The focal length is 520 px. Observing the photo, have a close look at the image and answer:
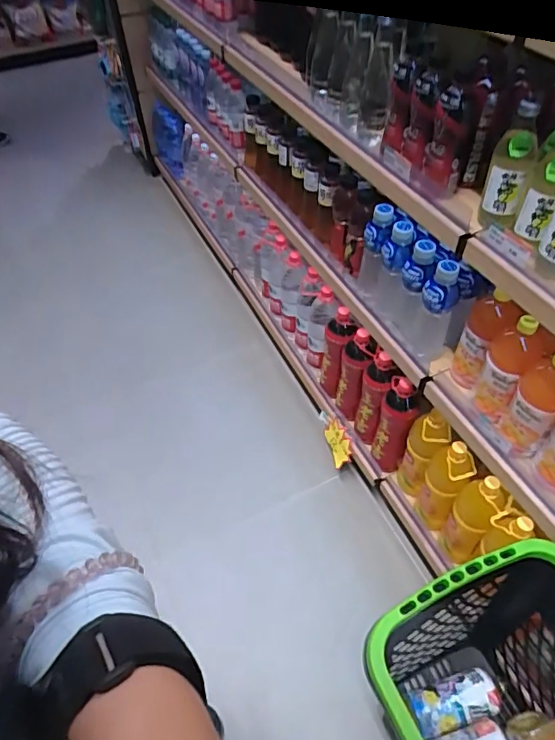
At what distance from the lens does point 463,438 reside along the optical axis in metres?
1.069

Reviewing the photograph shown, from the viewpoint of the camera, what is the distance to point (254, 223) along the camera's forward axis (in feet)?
6.820

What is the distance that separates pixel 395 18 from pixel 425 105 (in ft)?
0.534

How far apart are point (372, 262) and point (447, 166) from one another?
1.194ft

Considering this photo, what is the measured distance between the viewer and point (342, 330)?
4.650 ft

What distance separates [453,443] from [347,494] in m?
0.497

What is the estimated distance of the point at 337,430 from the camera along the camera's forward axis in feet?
5.093

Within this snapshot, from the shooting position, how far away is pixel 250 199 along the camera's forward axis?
77.55 inches

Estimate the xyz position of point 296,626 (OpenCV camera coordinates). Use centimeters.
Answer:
(5.4, 73.7, 149.2)

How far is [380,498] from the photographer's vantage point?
145.5cm

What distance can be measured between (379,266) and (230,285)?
4.631 feet

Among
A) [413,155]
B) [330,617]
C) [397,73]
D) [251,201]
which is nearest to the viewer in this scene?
[397,73]

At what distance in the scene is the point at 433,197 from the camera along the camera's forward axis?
2.945ft

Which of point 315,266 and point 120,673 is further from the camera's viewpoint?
point 315,266

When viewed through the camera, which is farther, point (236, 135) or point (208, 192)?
point (208, 192)

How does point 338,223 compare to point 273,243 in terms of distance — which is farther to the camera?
point 273,243

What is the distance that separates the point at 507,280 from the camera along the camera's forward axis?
33.32 inches

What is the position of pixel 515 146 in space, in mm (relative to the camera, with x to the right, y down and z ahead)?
(327, -306, 714)

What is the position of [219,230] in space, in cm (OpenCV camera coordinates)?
(-26.1, -63.5, 236.6)

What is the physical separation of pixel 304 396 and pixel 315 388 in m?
0.079

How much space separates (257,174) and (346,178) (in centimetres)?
65.3

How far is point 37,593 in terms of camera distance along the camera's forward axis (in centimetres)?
21.3

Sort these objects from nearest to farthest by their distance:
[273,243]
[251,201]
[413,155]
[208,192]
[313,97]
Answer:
[413,155] < [313,97] < [273,243] < [251,201] < [208,192]
